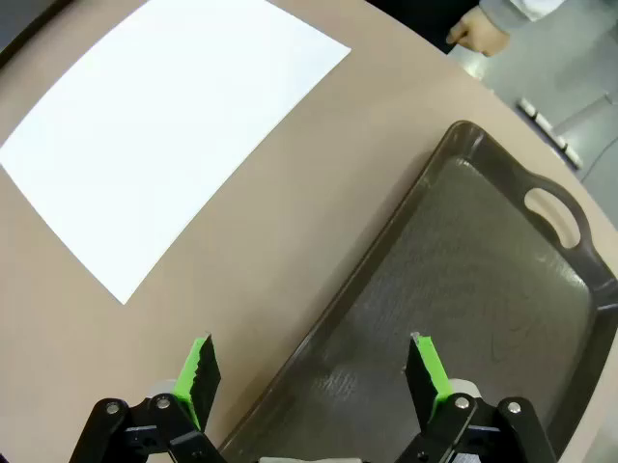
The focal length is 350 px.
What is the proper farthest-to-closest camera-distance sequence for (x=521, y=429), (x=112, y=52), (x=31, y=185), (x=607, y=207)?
(x=607, y=207) > (x=112, y=52) > (x=31, y=185) > (x=521, y=429)

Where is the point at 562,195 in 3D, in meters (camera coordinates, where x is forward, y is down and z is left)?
(0.268, -0.044, -0.239)

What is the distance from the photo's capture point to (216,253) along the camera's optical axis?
0.806ft

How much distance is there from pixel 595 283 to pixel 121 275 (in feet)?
1.49

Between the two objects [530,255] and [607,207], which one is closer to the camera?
[530,255]

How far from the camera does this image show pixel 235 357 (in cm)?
23.5

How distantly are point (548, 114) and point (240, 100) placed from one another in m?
1.93

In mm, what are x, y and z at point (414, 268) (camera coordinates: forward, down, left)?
(262, 21, -80)

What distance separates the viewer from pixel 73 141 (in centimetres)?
24.1

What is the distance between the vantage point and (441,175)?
28.0 cm

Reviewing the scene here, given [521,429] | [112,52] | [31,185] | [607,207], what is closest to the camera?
[521,429]

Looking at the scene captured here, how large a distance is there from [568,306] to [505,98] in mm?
1573

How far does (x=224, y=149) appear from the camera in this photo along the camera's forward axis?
260 mm

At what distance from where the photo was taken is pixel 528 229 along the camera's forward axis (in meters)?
0.29

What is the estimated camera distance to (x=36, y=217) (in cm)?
22.6

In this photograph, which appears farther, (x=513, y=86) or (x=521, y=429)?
(x=513, y=86)

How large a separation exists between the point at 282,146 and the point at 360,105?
8.0cm

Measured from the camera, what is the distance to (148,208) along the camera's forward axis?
243 millimetres

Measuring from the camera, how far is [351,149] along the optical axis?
0.905ft

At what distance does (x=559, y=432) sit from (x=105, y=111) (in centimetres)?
52.3

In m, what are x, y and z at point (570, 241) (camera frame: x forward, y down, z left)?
(0.294, 0.000, -0.271)

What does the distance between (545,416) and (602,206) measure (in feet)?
5.80
